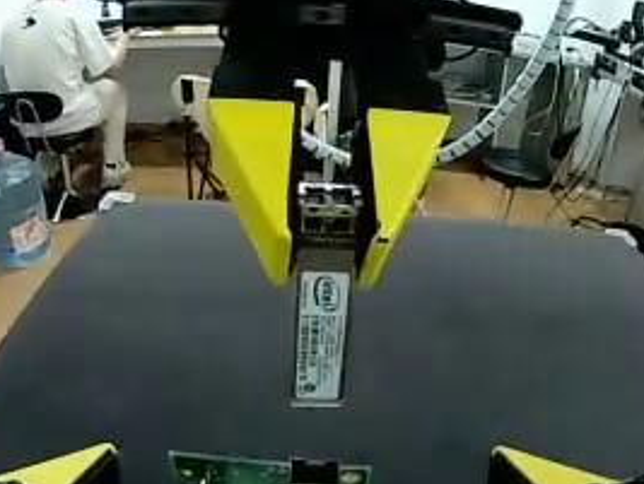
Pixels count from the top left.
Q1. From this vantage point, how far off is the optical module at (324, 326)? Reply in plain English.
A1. In this image, the depth of the optical module at (324, 326) is roughly 11.9 cm.

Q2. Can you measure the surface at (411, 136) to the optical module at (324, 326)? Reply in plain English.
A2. The Euclidean distance from the surface at (411, 136) to the optical module at (324, 326) measures 4.9 cm.

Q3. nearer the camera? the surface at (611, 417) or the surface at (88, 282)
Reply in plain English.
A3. In the comparison between the surface at (611, 417) and the surface at (88, 282), the closer to the camera is the surface at (611, 417).

